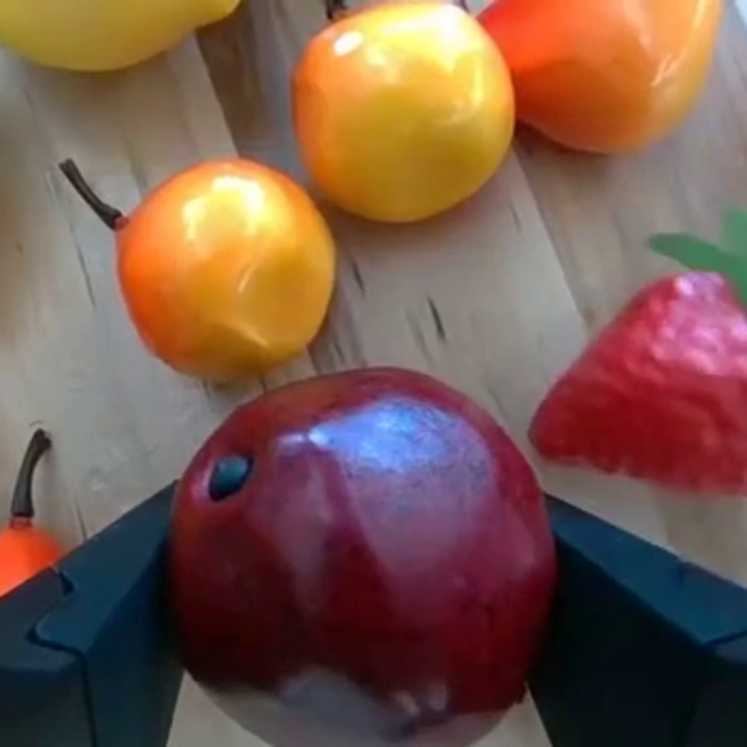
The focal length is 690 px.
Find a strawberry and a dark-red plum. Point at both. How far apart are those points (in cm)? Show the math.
Strawberry: pixel (690, 394), depth ≈ 8.8 cm
Dark-red plum: pixel (362, 558), depth ≈ 6.8 cm
Gap in the image plane ≈ 4.7 cm
Depth gap = 8.8 − 6.8 = 2.0 cm
Total distance = √(gap in the image plane² + depth gap²) = √(4.7² + 2.0²) = 5.1 cm
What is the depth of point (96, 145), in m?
0.118
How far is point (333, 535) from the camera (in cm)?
6.9
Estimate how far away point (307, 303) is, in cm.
9.5
